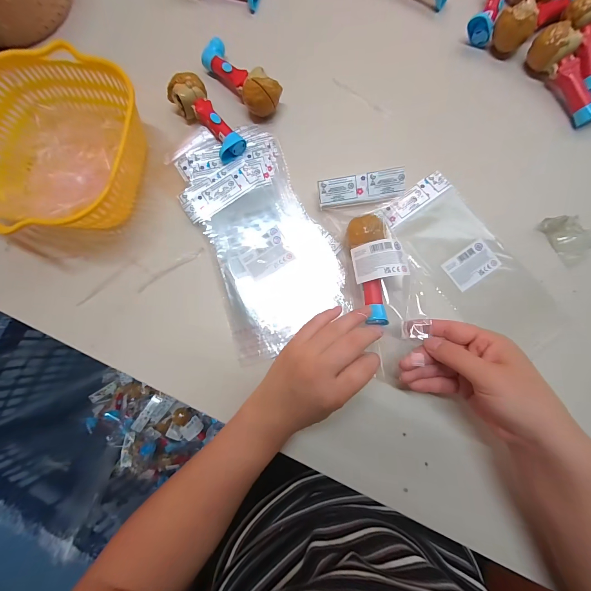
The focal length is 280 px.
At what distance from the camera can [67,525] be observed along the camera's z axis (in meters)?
0.620

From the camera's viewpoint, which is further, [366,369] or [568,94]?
[568,94]

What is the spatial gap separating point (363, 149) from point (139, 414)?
2.813 feet

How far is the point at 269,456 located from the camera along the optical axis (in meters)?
0.274

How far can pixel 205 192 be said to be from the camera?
0.346 meters

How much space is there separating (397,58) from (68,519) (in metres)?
1.121

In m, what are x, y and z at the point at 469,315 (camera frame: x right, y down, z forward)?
(0.203, 0.024, 0.323)

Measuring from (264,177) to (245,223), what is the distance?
0.065m

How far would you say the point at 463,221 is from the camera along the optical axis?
0.337 meters

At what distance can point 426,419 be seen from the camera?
0.303 meters

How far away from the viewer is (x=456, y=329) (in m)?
0.267

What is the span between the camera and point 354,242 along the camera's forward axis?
30.9 centimetres

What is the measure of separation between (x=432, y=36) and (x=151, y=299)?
52.2 cm

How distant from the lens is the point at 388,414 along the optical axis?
313 millimetres

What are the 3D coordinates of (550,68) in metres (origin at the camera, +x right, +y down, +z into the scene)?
(0.315, -0.280, 0.341)

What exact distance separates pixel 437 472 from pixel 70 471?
0.960 meters

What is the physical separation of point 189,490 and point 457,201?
0.431 m

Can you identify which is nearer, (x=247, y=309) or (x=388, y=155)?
(x=247, y=309)

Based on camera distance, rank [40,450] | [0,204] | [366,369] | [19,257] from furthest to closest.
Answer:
[40,450] > [19,257] > [0,204] > [366,369]

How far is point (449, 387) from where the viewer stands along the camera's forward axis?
27.6cm

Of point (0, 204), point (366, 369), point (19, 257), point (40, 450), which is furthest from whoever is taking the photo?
point (40, 450)

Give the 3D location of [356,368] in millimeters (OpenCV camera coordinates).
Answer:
(53, 64, 242)

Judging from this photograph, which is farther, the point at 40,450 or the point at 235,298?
the point at 40,450
